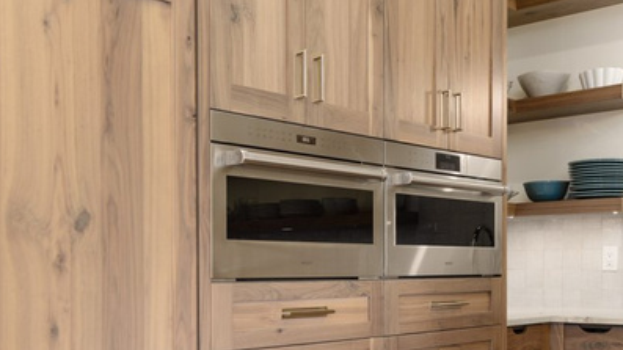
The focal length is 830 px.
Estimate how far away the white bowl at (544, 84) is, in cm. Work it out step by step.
Edge pixels: (518, 83), (570, 75)
Actual span ≈ 24.6 cm
Apparent span = √((570 − 518)² + (83 − 75)²) = 53 px
Depth = focal length × actual span ÷ apparent span = 830 × 24.6 ÷ 53 = 385.2 cm
